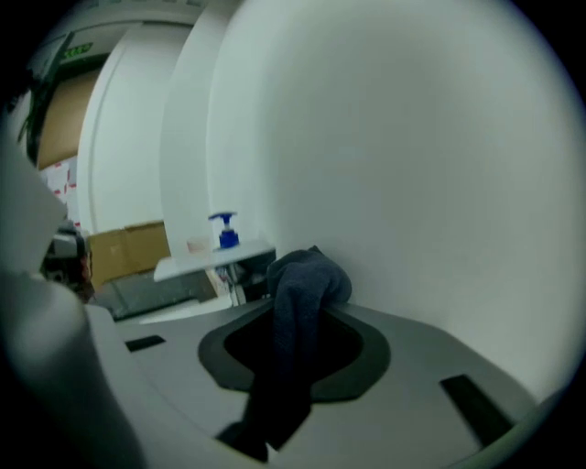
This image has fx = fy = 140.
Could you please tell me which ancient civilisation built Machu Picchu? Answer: Machu Picchu was built by the Inca civilisation.
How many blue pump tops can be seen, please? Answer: There is one blue pump top in view.
How long would a straight line from pixel (284, 323) to the dark blue cloth @ (308, 279) be in inches? Tell me briefly. Answer: It's about 1.3 inches.
Camera distance of pixel (307, 179) in inches? Tell me briefly. Answer: Around 5.6 inches.
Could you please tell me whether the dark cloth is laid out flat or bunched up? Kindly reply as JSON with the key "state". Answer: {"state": "bunched up"}
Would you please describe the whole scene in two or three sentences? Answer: This is a wide, round-edged view of an indoor space with pale walls and a grey surface in the foreground. A dark fabric item is over a dark, angular opening or patch in that surface. Further back there are a small white shelf or tabletop, a blue pump top, and some brown cardboard.
What's the distance to the dark blue cloth @ (308, 279) from the camera position in inches? Tell me briefly. Answer: Maybe 3.7 inches.
